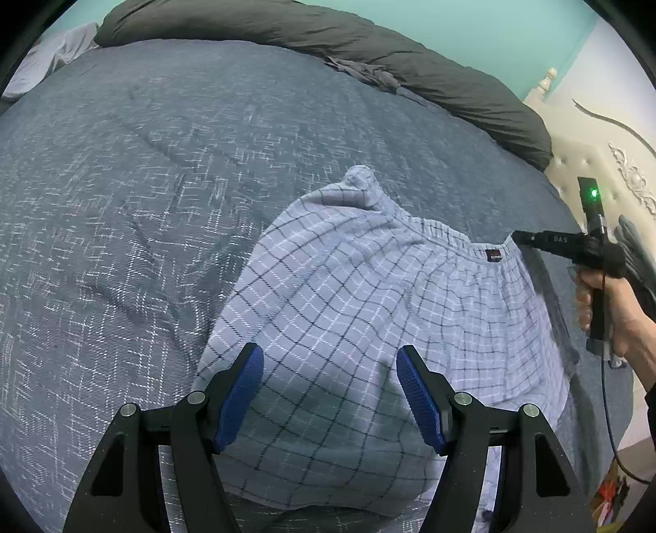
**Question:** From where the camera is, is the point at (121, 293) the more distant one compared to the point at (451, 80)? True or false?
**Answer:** false

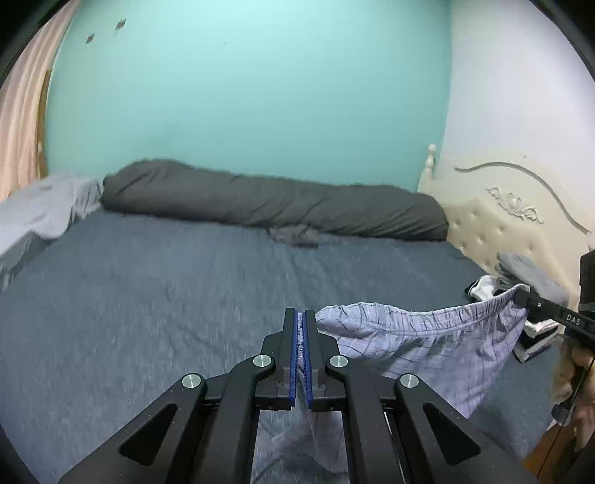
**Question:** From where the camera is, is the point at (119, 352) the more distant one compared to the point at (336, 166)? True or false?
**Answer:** false

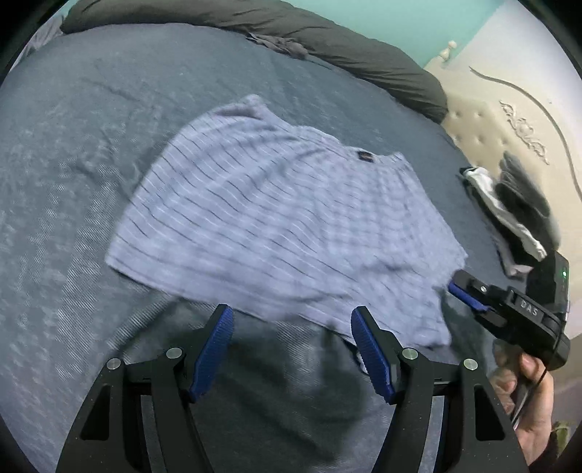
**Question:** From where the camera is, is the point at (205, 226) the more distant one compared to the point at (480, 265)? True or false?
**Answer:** false

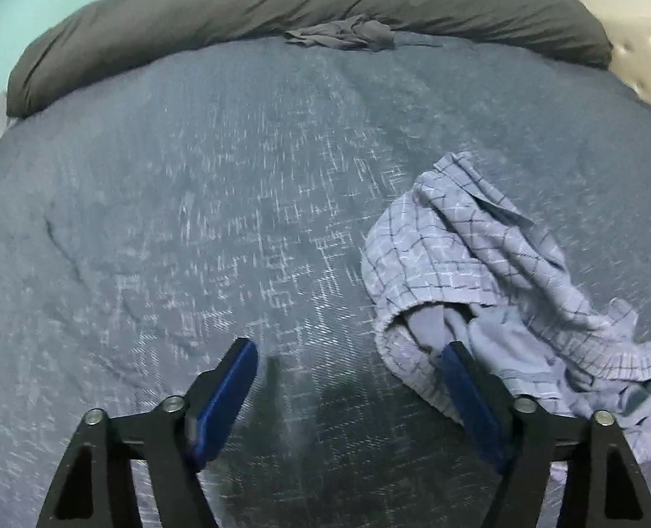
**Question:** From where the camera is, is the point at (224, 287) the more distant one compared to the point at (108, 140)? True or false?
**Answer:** false

